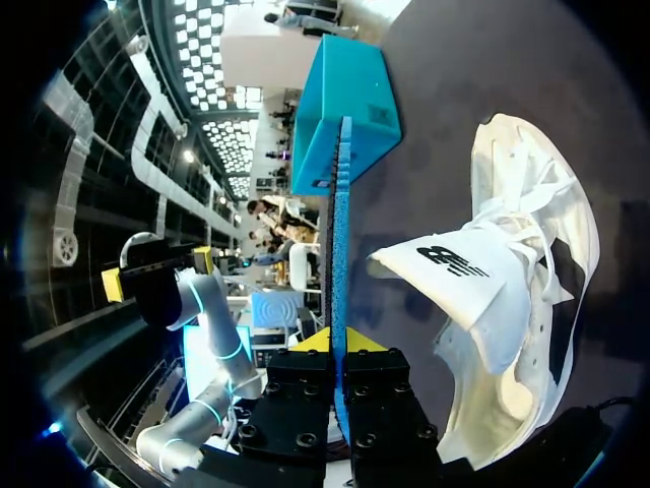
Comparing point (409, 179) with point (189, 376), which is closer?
point (409, 179)

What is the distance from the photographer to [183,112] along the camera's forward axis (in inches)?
179.60

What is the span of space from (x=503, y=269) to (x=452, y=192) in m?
0.205

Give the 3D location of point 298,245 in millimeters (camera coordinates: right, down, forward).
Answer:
(-377, -41, 1921)

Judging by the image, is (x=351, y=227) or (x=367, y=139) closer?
(x=367, y=139)

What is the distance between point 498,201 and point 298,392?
14.8 cm

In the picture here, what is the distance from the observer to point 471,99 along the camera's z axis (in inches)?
6.81

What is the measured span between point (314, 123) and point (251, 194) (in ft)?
23.266

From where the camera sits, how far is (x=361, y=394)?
0.066m

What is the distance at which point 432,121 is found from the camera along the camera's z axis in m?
0.249

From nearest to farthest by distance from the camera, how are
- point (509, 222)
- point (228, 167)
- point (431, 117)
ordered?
point (509, 222)
point (431, 117)
point (228, 167)

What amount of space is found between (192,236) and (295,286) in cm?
633.6

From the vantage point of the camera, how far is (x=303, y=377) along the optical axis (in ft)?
0.242

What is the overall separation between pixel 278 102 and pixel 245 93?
3.909 ft

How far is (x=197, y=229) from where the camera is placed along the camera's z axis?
6.358m

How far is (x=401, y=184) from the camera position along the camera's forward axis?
33.8cm

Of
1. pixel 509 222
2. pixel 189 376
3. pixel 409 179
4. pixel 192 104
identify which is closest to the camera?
pixel 509 222

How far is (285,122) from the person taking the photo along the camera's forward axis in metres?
6.093

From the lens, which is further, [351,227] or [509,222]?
[351,227]

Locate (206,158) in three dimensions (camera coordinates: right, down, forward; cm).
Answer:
(-504.2, -348.6, 642.8)

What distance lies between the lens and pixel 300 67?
3943 mm

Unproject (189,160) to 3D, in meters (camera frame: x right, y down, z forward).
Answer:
(-5.256, -3.145, 5.640)

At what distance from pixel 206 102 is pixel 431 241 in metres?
8.025
